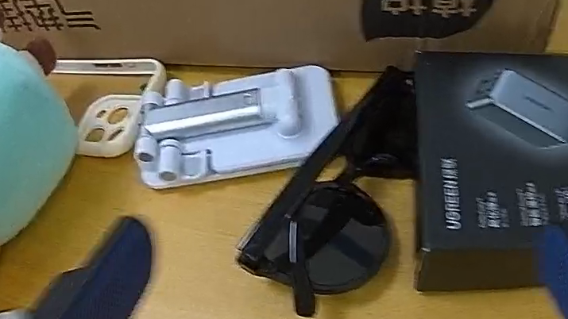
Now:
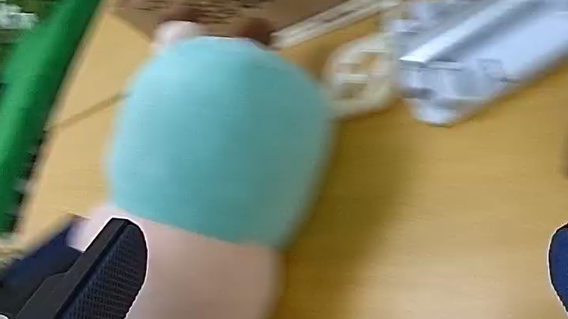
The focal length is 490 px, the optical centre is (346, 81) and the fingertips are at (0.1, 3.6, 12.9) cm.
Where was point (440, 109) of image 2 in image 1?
[154, 174]
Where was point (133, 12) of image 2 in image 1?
out of view
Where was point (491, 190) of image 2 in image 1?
[173, 253]
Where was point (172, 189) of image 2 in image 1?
out of view
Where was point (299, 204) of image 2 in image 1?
[25, 213]
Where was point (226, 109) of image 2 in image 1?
out of view
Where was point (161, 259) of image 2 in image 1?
out of view
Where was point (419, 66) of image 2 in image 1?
[149, 135]
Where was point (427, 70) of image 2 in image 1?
[154, 140]
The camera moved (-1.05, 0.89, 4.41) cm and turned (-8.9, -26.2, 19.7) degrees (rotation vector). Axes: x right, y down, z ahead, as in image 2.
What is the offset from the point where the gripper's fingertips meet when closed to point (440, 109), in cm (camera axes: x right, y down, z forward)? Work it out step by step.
Match in image 1: (154, 174)
Lens distortion: too large to triangulate
Depth ≈ 20.5 cm
Right of the camera = (x - centre x) * depth / focal length = (440 - 346) * 20.5 / 490 = 3.9 cm
Down from the camera = (y - centre y) * depth / focal length = (109 - 81) * 20.5 / 490 = 1.2 cm
Offset = (right, down, depth) - fingertips = (3.9, 1.2, 20.5) - (0.1, 3.6, 12.9) = (3.8, -2.4, 7.6) cm
Would the fingertips close on that exact spot? no
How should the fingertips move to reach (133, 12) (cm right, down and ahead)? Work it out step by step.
Match in image 1: out of view, so can't triangulate
Depth ≈ 33.0 cm
Right of the camera ≈ -15.6 cm
Down from the camera ≈ -5.1 cm
Offset = (right, down, depth) - fingertips = (-15.6, -5.1, 33.0) - (0.1, 3.6, 12.9) = (-15.7, -8.7, 20.1) cm
Would the fingertips close on that exact spot? no
